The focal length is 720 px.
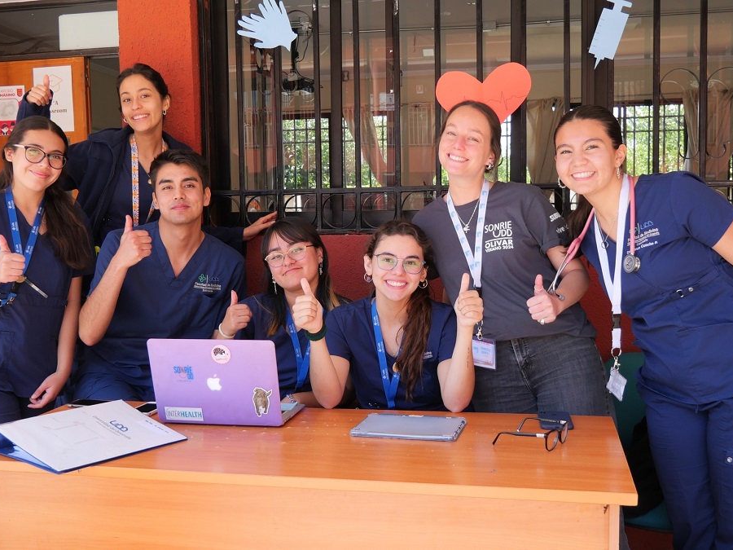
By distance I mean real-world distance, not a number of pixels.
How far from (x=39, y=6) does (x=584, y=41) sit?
120 inches

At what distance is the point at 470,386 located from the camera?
209 centimetres

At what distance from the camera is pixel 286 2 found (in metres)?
3.34

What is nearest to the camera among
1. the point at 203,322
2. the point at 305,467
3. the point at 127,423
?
the point at 305,467

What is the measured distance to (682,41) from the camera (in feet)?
14.7

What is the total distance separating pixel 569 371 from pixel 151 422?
4.08ft

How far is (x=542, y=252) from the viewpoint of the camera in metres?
2.31

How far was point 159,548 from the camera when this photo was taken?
1.68 meters

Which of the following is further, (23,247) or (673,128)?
(673,128)

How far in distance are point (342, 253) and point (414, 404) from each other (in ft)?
3.54

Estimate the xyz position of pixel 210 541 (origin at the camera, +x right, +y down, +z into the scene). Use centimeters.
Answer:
(-36, 61, 165)

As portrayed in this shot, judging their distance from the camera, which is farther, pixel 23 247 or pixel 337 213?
pixel 337 213

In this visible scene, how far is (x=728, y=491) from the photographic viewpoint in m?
1.99

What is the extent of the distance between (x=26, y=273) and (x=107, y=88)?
3273 millimetres

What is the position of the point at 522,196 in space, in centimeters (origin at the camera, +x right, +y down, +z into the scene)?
(50, -25, 231)

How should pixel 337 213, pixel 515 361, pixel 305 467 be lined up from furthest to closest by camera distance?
pixel 337 213, pixel 515 361, pixel 305 467

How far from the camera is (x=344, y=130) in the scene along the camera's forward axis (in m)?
3.28

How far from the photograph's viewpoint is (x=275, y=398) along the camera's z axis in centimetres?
190

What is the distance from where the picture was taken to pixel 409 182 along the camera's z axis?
10.7ft

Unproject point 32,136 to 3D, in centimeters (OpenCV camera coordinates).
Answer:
(-115, -48, 248)

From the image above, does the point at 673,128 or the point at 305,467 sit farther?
the point at 673,128

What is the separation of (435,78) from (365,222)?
2.25 feet

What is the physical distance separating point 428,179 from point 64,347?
1725mm
